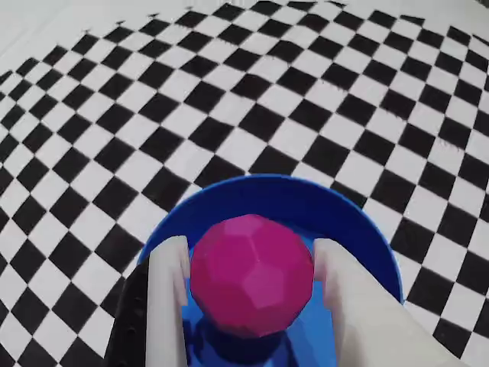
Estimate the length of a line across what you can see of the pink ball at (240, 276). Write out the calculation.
Real span ≈ 3.7 cm
Edge pixels: (191, 276), (312, 276)
Apparent span = 312 - 191 = 121 px
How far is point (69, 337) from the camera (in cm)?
16.6
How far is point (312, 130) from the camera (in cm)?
23.1
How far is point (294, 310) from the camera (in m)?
0.12
